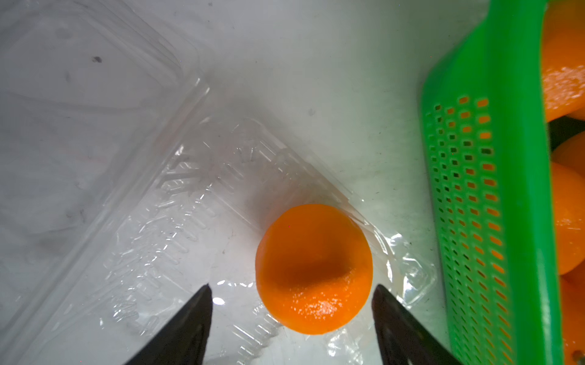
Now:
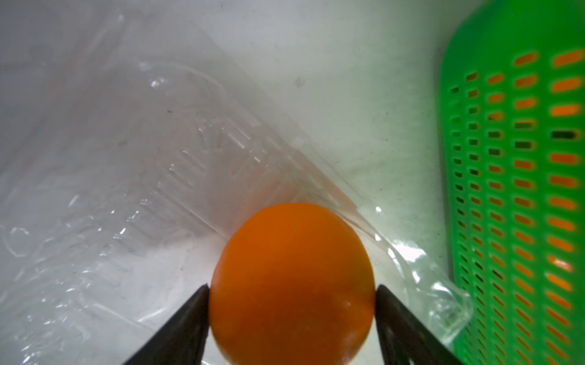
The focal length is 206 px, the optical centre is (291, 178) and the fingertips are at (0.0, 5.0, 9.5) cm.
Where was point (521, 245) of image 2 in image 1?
[475, 231]
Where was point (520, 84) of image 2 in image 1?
[463, 116]
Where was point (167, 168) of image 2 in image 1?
[215, 177]
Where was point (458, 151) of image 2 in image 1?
[435, 162]
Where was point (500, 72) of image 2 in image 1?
[452, 106]
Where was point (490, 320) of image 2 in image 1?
[466, 297]
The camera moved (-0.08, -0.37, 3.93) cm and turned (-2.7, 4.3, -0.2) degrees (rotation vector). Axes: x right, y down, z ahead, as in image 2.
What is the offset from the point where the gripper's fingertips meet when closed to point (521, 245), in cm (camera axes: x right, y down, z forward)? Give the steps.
Match in image 1: (475, 231)
Lens distortion: small
Corrected for the turn = (475, 231) rotated by (2.7, -4.3, 0.2) degrees = (447, 218)
Disparity in x = 447 - 521 = -74 px
Pixels from centre = 447 - 291 = 156 px
Depth = (focal length * move right - pixels from centre * move ahead) / disparity = (206 * (-0.08) - 156 * 3.93) / (-74) = (-16.48 - 613.08) / (-74) = -629.56 / (-74) = 8.5 cm
Right of the camera ≈ 9.6 cm
Down from the camera ≈ 2.6 cm
Offset = (right, down, depth) - fingertips = (9.6, 2.6, 8.5) - (0.0, 5.0, 9.5) = (9.6, -2.4, -1.0) cm
Between the fingers? no
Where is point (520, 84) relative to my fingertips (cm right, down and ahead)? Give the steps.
Match in image 1: (463, 116)
Lens distortion: small
Corrected for the turn = (463, 116) rotated by (2.7, -4.3, 0.2) degrees = (441, 110)
Disparity in x = 441 - 520 = -79 px
Pixels from centre = 441 - 291 = 150 px
Depth = (focal length * move right - pixels from centre * move ahead) / disparity = (206 * (-0.08) - 150 * 3.93) / (-79) = (-16.48 - 589.5) / (-79) = -605.98 / (-79) = 7.7 cm
Right of the camera ≈ 8.6 cm
Down from the camera ≈ -3.3 cm
Offset = (right, down, depth) - fingertips = (8.6, -3.3, 7.7) - (0.0, 5.0, 9.5) = (8.6, -8.3, -1.8) cm
Between the fingers? no
